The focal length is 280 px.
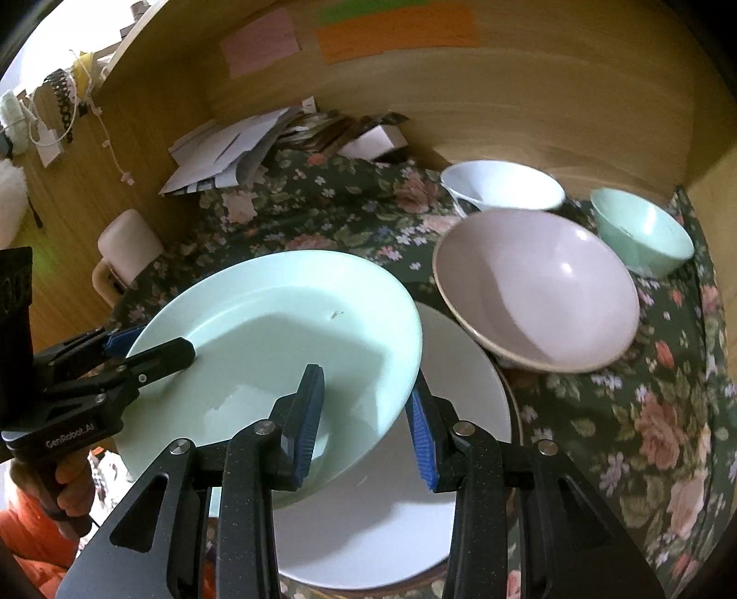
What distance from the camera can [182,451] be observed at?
6.1 cm

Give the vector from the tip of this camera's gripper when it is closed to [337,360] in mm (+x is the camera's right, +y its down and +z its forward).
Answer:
(-12, -10, 6)

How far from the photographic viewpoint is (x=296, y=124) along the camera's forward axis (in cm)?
30.2

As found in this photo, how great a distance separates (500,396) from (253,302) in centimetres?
16.5

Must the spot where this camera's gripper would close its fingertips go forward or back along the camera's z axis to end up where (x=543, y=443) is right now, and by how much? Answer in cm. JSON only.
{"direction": "back", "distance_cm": 6.6}

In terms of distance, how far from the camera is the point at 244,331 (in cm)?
16.7

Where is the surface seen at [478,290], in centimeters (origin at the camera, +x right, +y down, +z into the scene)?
(9.0, -1.1, 20.3)

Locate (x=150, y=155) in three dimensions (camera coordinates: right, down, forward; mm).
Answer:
(-334, -238, 313)

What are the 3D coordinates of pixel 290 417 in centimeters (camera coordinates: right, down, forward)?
(-2.2, 3.5, 8.2)

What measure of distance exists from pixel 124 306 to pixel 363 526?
0.37 m

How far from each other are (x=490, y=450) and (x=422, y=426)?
2.5 cm

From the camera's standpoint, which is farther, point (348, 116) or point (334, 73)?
point (348, 116)

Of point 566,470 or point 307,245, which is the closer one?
point 566,470

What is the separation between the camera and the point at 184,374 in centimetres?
15.1

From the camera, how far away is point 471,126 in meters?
0.29

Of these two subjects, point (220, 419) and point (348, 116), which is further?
point (348, 116)

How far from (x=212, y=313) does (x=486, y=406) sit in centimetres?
18.7

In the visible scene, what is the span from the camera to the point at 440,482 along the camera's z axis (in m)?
0.06

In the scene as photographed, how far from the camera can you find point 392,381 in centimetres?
11.0

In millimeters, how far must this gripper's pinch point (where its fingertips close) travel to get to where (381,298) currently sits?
44

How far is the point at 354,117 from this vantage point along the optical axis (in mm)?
344

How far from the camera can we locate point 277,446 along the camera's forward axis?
0.236 ft

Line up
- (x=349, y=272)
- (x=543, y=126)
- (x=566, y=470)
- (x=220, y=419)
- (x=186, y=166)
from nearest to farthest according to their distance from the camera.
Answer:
(x=566, y=470)
(x=220, y=419)
(x=349, y=272)
(x=543, y=126)
(x=186, y=166)

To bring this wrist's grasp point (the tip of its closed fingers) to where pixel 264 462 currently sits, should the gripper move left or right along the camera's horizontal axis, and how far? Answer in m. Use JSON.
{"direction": "left", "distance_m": 0.027}

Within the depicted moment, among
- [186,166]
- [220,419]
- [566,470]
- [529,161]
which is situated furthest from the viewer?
[186,166]

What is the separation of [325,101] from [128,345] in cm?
39.2

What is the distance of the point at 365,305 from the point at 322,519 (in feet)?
0.42
